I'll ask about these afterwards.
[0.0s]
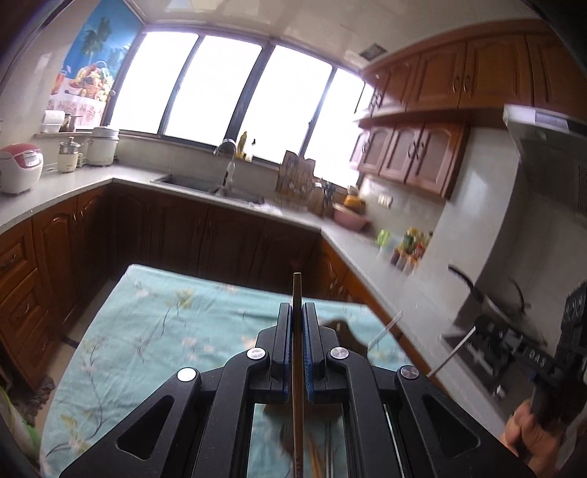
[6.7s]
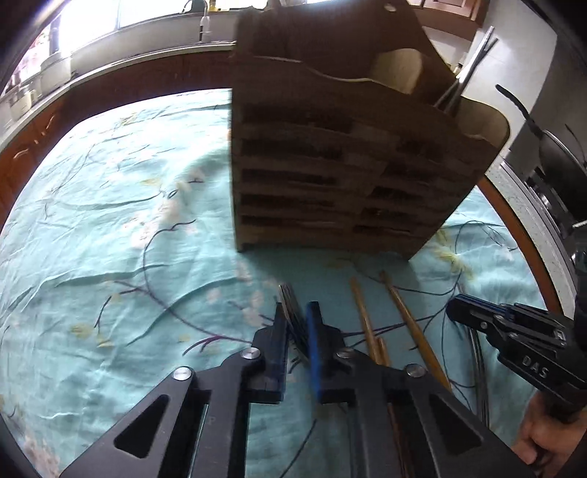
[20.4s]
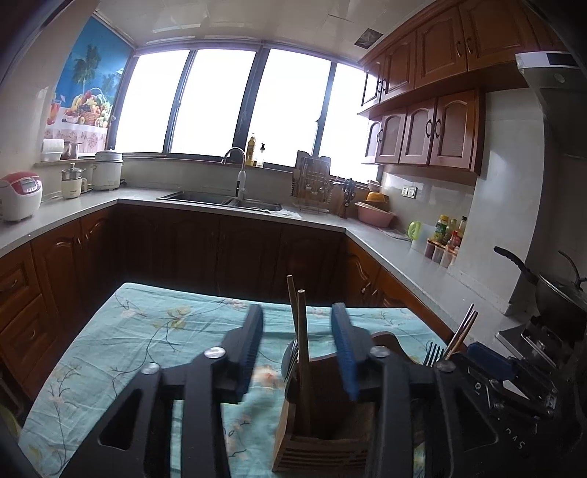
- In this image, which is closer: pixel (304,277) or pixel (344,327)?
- pixel (344,327)
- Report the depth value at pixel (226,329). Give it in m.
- about 0.4 meters
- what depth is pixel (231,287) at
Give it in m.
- about 1.4 meters
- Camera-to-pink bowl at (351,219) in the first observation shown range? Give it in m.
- about 1.8 meters
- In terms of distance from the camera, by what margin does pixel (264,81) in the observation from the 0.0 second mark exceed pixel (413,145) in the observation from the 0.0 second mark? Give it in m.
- about 0.5 meters
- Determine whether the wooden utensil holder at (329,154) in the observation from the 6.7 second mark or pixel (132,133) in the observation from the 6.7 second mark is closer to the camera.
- the wooden utensil holder at (329,154) in the observation from the 6.7 second mark
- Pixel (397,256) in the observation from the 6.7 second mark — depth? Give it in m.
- about 0.2 meters
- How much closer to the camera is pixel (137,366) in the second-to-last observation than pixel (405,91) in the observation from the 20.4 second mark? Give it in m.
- 0.9 meters
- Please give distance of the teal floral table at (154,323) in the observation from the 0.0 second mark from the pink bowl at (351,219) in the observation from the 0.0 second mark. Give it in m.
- about 1.7 meters
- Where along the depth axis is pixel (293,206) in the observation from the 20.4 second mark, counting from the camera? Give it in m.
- about 1.8 meters
